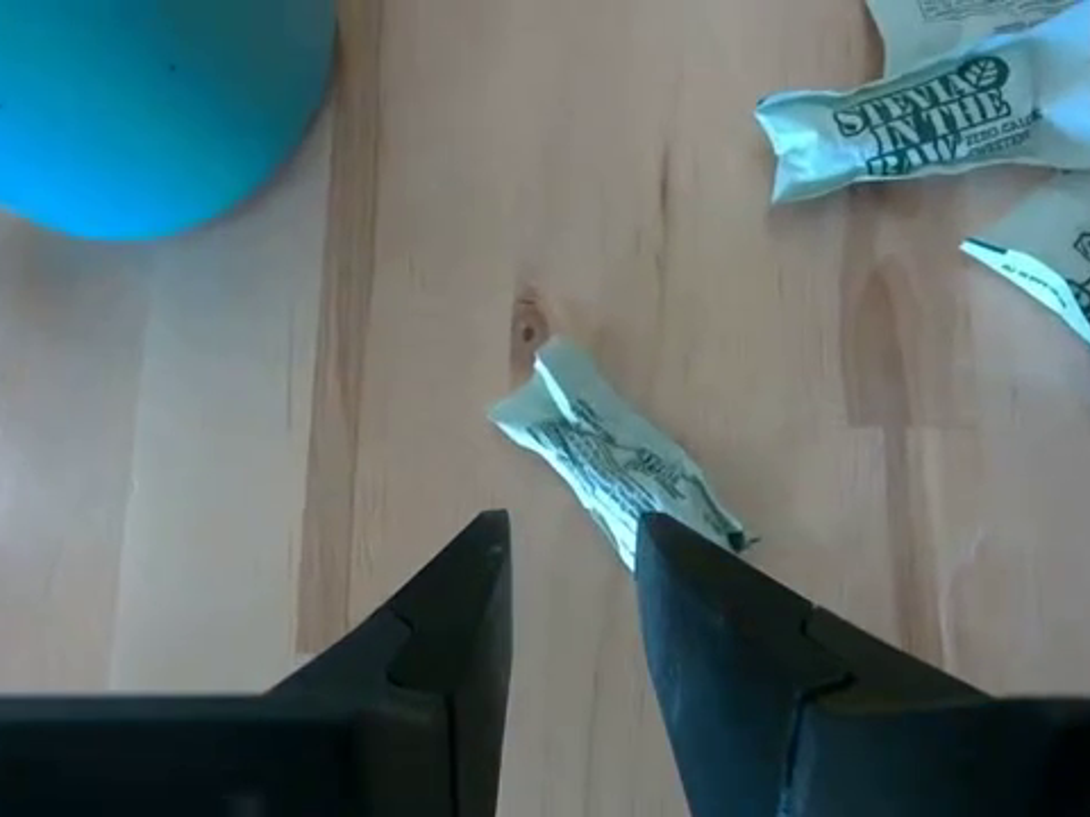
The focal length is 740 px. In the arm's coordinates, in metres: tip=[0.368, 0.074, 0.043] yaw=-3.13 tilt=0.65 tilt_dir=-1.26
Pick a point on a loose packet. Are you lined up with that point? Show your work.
Loose packet: at (621, 464)
Spot straight below the gripper: (600, 559)
Offset right in the image ≈ 0.005 m
Offset up in the image ≈ 0.017 m
Image right, in the arm's axes = (cos(yaw), sin(yaw)) = (cos(-3.13), sin(-3.13)) = (-1.000, -0.012)
Image up, in the arm's axes = (-sin(yaw), cos(yaw)) = (0.012, -1.000)
Move = offset right × image right + offset up × image up = 0.005 × (-1.000, -0.012) + 0.017 × (0.012, -1.000) = (-0.005, -0.017) m
New position = tip + move = (0.368, 0.074) + (-0.005, -0.017) = (0.363, 0.057) m
Length of the move = √((-0.005)² + (-0.017)²) = 0.018 m
Lined up (within 0.02 m)? 0.018 < 0.02, so yes
